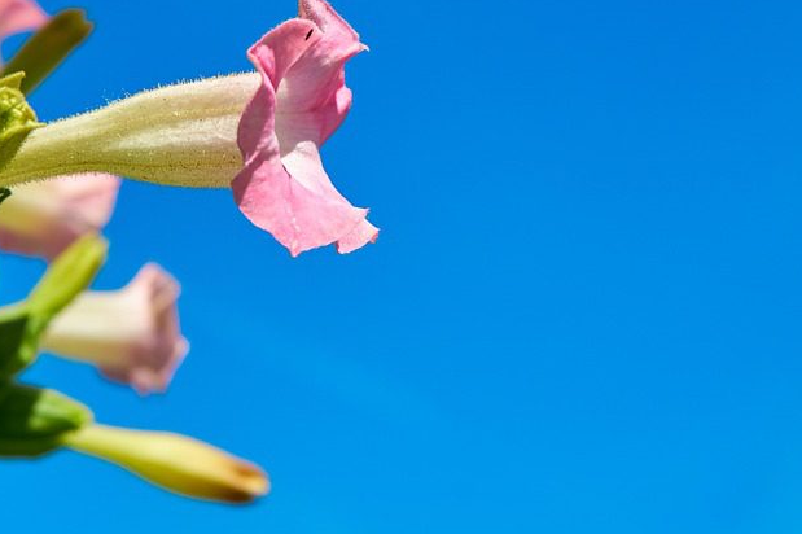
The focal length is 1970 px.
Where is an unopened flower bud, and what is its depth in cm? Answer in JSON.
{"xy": [174, 463], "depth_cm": 22.9}
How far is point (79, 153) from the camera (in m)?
0.166
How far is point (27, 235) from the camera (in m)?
0.237
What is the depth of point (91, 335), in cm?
25.8
